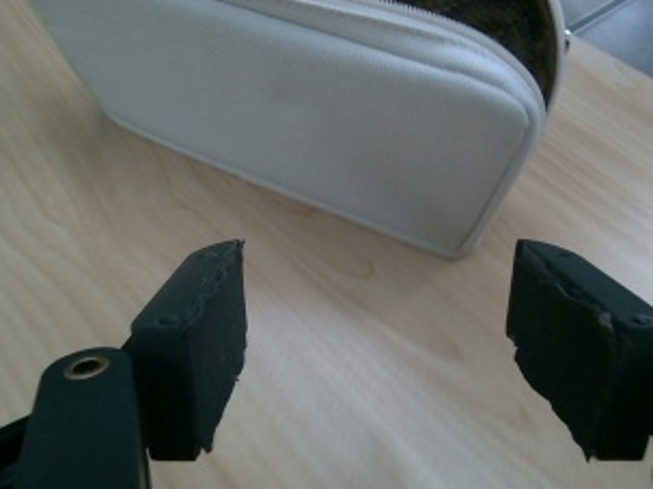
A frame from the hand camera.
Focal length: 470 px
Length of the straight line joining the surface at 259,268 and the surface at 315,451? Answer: It comes to 7.9 cm.
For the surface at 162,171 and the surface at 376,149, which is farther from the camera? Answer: Probably the surface at 162,171.
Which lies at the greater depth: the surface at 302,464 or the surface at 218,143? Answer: The surface at 218,143 is the farther one.
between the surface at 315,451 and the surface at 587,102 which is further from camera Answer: The surface at 587,102 is further away.
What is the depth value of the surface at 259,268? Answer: 20.5 cm or so.
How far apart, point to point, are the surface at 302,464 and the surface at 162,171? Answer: 15.3 cm or so.
